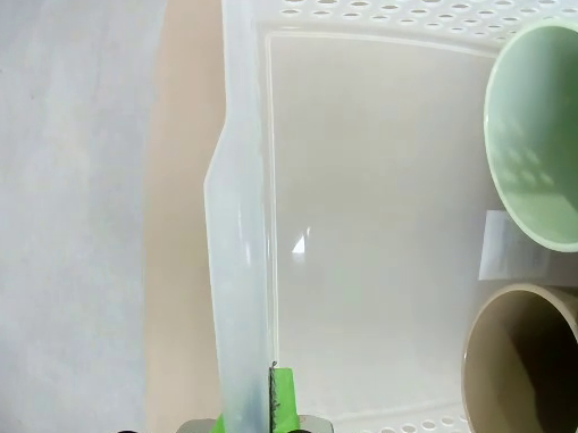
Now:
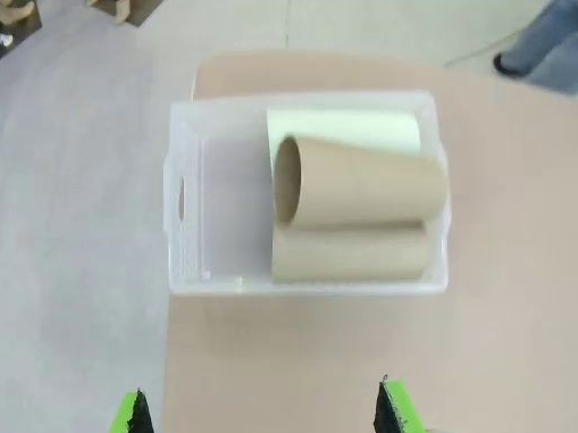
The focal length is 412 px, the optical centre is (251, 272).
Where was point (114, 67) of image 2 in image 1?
out of view
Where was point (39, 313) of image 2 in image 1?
[88, 190]
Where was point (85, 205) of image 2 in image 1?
[134, 72]
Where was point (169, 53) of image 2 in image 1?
out of view
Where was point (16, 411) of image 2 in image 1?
[68, 290]
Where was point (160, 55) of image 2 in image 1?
out of view
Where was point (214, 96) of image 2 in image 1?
out of view
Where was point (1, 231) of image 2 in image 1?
[47, 104]
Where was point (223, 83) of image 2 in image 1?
out of view
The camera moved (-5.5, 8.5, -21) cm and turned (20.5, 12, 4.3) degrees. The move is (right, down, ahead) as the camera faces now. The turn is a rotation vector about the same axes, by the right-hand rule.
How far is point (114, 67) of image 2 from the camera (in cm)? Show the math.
Match in image 1: out of view, so can't triangulate
Depth ≈ 147.3 cm
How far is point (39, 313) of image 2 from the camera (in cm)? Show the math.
Match in image 1: (88, 190)
Lens distortion: too large to triangulate
Depth ≈ 154.0 cm
